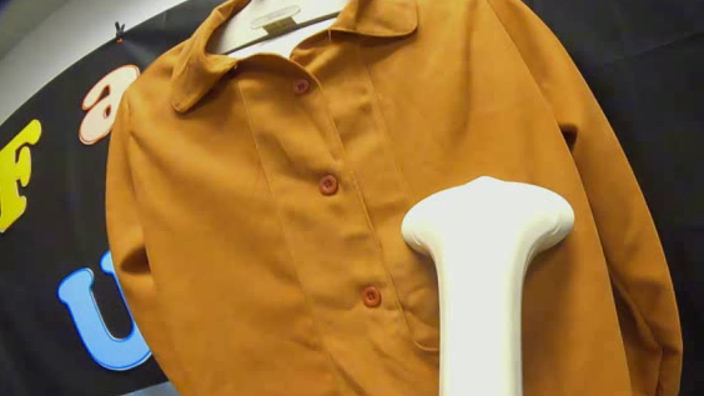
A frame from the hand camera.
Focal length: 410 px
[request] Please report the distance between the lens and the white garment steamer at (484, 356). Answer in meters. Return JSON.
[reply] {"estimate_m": 0.12}
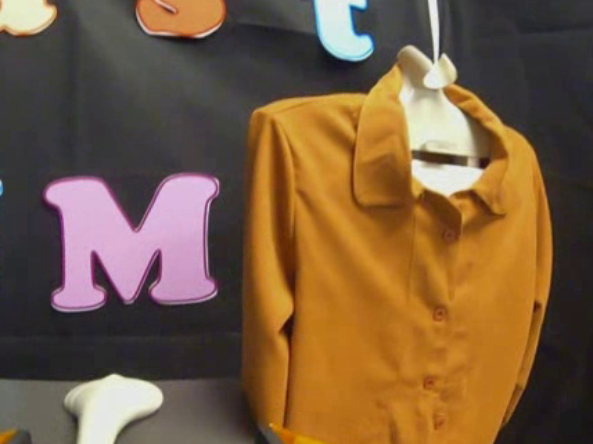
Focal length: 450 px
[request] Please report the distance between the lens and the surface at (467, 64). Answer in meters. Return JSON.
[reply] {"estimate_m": 1.17}
